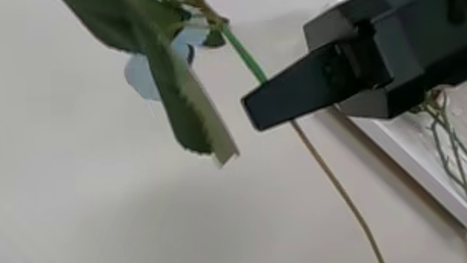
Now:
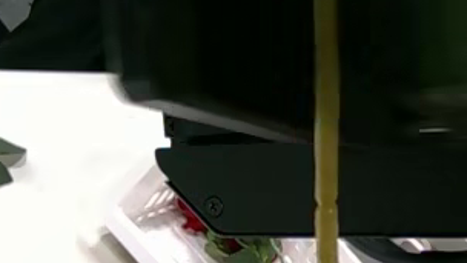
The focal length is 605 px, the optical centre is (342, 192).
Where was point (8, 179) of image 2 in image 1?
[222, 41]
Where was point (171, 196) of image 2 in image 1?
hidden
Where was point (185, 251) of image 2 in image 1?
hidden
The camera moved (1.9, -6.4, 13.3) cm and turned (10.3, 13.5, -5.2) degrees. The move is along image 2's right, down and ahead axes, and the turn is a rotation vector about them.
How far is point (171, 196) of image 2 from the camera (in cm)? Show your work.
In image 1: hidden, so can't triangulate
Depth by eye ≈ 75.9 cm
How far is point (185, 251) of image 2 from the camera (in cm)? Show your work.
In image 1: hidden, so can't triangulate
Depth by eye ≈ 73.8 cm
